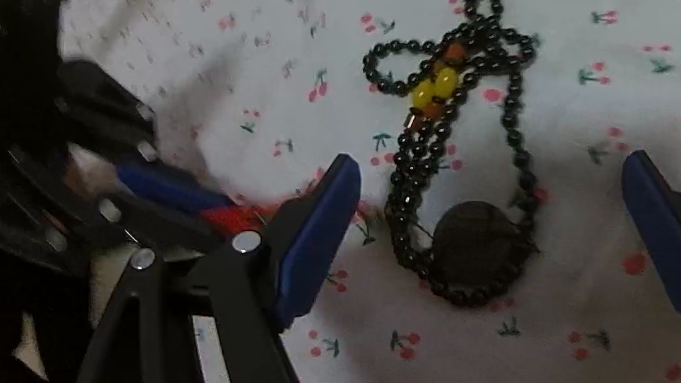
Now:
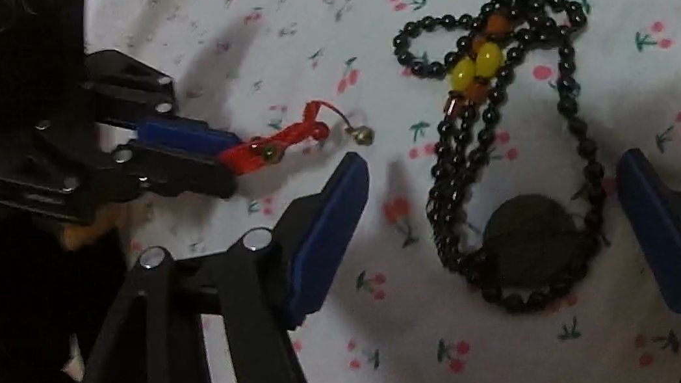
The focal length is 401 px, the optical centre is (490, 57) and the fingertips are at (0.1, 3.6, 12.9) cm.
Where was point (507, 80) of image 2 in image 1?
[460, 101]
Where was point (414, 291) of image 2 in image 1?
[371, 285]
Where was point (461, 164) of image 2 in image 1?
[415, 173]
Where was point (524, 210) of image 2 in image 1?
[469, 215]
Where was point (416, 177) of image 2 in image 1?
[376, 183]
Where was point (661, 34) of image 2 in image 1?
[602, 72]
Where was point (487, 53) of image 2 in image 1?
[445, 77]
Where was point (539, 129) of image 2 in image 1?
[483, 142]
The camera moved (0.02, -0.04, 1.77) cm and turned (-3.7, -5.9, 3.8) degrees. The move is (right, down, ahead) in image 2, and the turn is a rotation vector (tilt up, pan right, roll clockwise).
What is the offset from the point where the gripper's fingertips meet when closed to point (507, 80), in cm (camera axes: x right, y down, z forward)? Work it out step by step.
Same point in image 1: (460, 101)
Lens distortion: small
Without the rotation = (460, 101) rotated by (3.7, 5.9, -3.8) degrees = (503, 75)
Parallax in y = 75 - 80 = -5 px, too small to triangulate
Estimated depth ≈ 13.5 cm
Right of the camera = (x - centre x) × depth / focal length = (507 - 490) × 13.5 / 401 = 0.6 cm
Down from the camera = (y - centre y) × depth / focal length = (80 - 57) × 13.5 / 401 = 0.8 cm
Offset = (right, down, depth) - fingertips = (0.6, 0.8, 13.5) - (0.1, 3.6, 12.9) = (0.5, -2.8, 0.6) cm
Would closing now pinch that exact spot? no
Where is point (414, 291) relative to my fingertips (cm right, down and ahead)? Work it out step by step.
Same point in image 1: (371, 285)
Lens distortion: too large to triangulate
Estimated depth ≈ 11.3 cm
Right of the camera ≈ -2.5 cm
Down from the camera ≈ 7.6 cm
Offset = (right, down, depth) - fingertips = (-2.5, 7.6, 11.3) - (0.1, 3.6, 12.9) = (-2.6, 4.0, -1.6) cm
Would closing now pinch that exact spot? no
